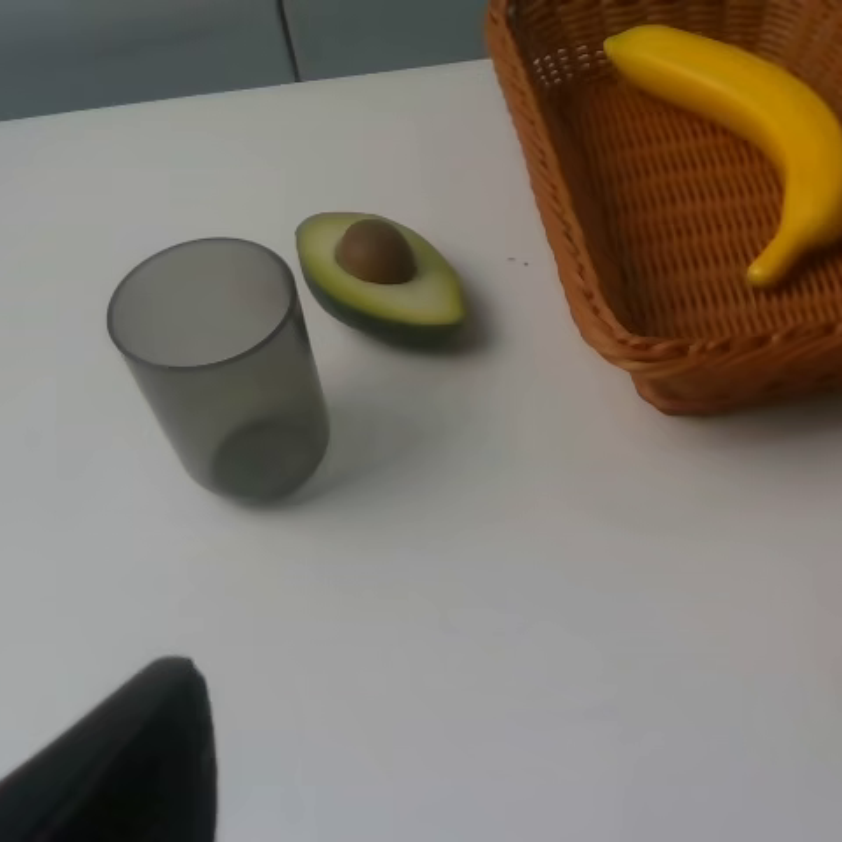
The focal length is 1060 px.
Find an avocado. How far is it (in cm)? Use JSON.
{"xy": [374, 272], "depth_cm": 49.6}
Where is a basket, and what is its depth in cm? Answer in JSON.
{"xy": [658, 206], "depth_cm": 55.4}
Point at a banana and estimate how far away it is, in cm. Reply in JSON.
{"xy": [702, 74], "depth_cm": 57.0}
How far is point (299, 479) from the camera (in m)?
0.455
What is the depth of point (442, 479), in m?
0.466
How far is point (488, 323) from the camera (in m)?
0.524
